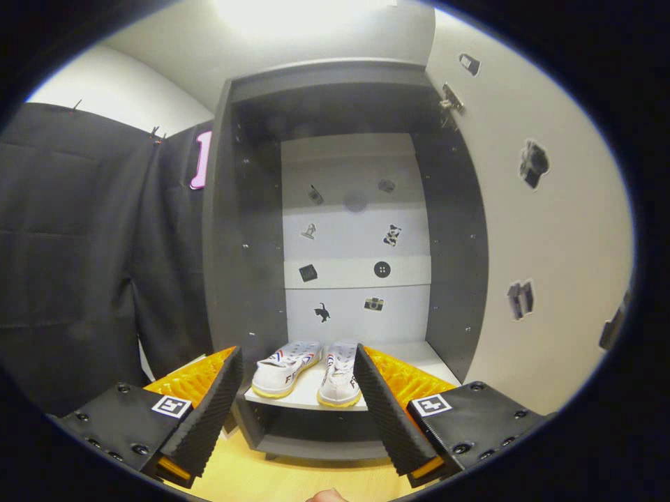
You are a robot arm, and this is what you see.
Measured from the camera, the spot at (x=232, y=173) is 28.6 centimetres away.
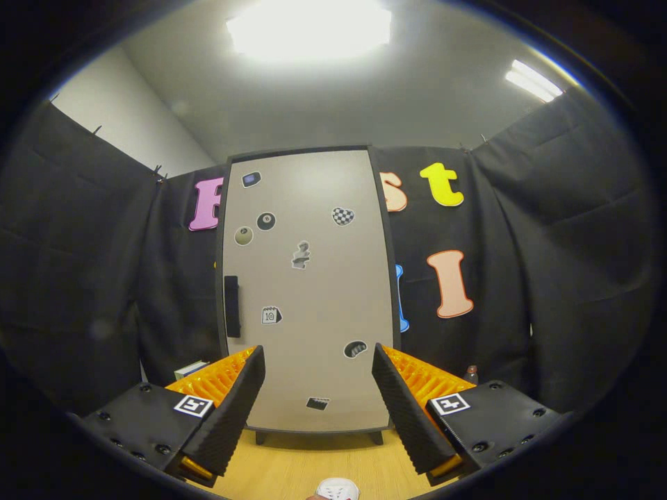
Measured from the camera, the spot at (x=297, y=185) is 49.3 centimetres away.
